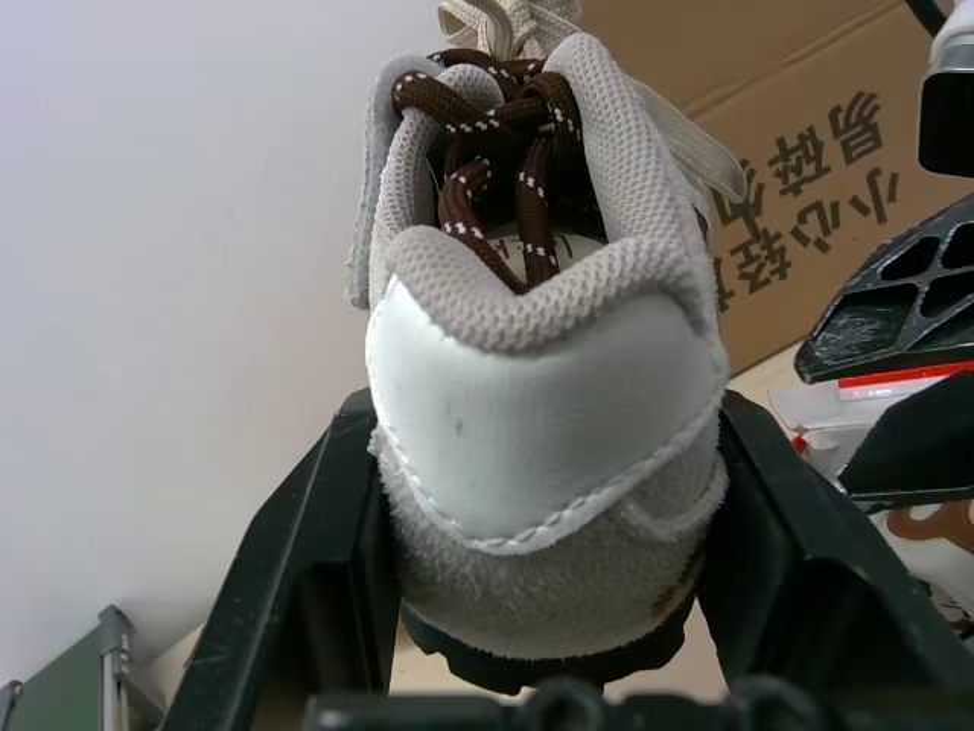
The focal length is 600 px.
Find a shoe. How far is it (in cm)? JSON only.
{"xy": [550, 369], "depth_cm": 5.5}
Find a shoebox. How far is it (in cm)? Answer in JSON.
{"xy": [802, 84], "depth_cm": 45.2}
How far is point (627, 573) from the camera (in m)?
0.07
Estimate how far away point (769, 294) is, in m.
0.49
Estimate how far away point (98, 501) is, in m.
0.56
